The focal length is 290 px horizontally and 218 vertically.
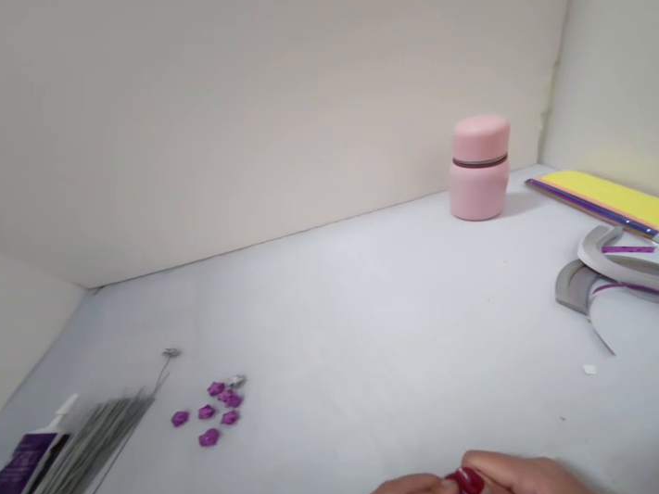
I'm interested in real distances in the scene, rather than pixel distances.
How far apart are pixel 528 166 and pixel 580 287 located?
1.291ft

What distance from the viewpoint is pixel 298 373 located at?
0.918 ft

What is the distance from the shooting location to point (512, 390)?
20.1cm

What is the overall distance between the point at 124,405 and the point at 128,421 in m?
0.019

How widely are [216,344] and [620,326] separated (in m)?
0.418

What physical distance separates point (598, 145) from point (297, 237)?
19.37 inches

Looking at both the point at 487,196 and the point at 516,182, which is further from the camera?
the point at 516,182

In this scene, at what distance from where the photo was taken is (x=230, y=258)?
493 mm

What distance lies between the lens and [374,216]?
0.487 meters

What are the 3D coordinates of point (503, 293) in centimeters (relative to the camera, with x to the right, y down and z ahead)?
(19.0, 6.7, 28.2)

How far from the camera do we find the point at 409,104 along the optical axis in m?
0.580

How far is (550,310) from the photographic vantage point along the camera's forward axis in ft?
0.814

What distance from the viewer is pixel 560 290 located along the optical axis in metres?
0.256

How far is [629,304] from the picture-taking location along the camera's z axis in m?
0.226

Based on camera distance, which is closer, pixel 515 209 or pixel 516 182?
pixel 515 209

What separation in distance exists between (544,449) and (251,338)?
0.978 ft

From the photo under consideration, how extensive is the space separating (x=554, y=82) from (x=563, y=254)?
369 millimetres

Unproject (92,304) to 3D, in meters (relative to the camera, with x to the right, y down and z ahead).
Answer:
(-0.334, 0.115, 0.483)

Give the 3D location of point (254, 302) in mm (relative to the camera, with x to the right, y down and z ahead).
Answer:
(-93, 97, 387)

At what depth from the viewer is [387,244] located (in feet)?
1.341
